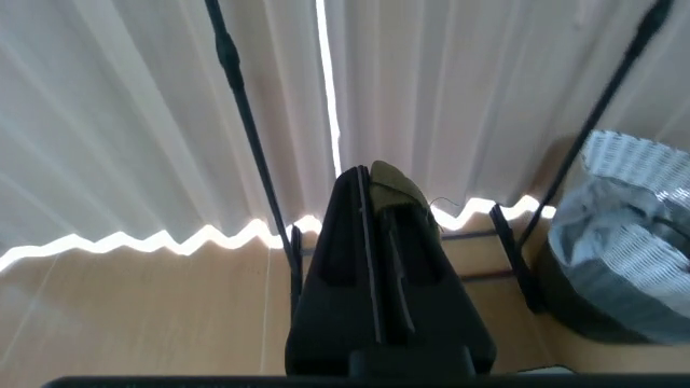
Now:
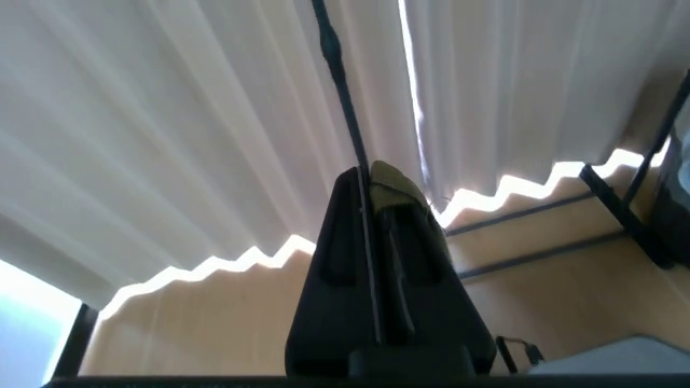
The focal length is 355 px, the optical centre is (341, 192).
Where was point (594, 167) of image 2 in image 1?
[502, 208]
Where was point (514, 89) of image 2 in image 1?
[432, 124]
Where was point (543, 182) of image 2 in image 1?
[456, 214]
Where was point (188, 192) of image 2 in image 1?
[90, 164]
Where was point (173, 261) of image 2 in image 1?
[74, 230]
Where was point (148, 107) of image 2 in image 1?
[41, 69]
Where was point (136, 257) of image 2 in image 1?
[30, 220]
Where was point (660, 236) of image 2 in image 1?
[539, 283]
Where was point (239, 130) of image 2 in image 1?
[149, 112]
